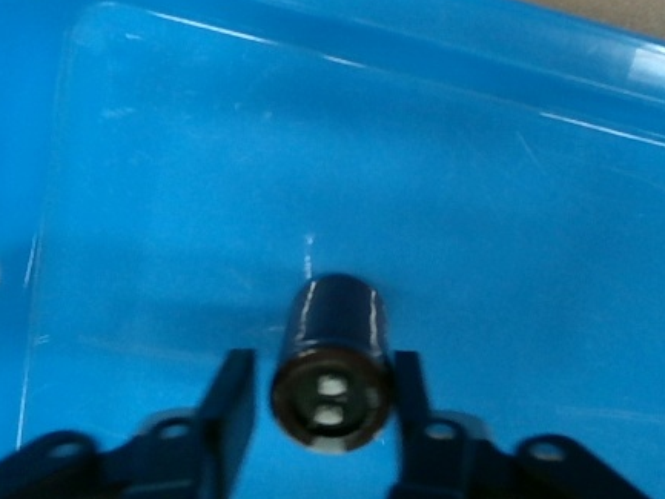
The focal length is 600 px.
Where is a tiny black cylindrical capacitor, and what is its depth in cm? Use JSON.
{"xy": [330, 386], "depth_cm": 14.3}
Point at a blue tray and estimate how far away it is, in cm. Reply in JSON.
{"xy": [174, 114], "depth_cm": 16.5}
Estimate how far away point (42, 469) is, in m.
0.104
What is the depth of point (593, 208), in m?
0.177
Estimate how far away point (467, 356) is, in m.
0.189
